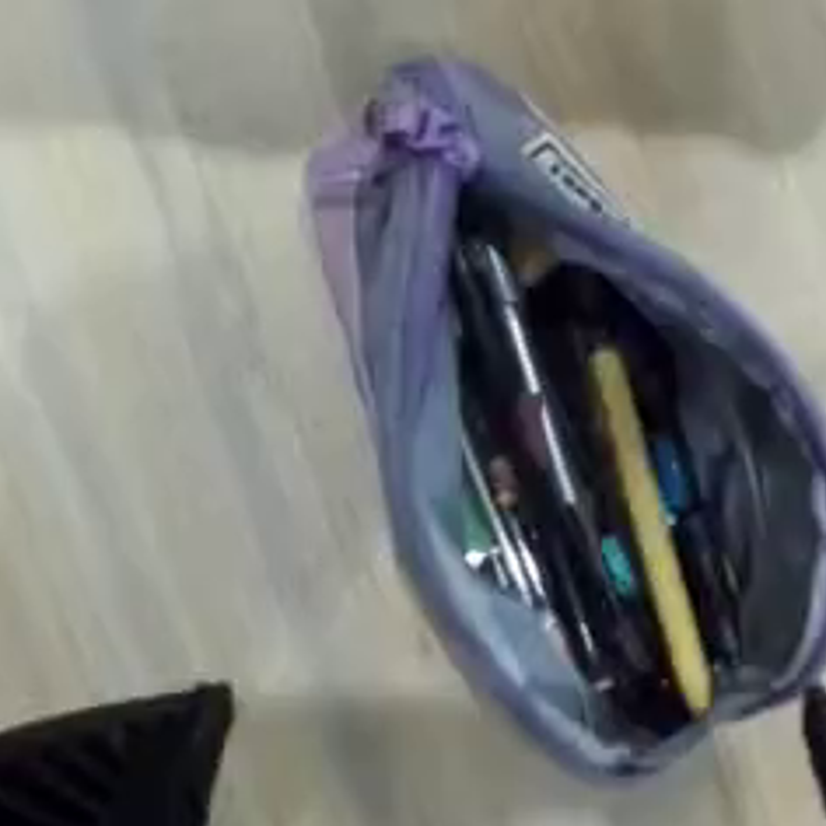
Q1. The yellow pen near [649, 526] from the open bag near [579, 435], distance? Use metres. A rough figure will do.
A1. Around 0.03 m

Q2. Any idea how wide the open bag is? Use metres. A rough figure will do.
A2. Around 0.10 m

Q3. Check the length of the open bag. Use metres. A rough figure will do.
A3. Around 0.21 m

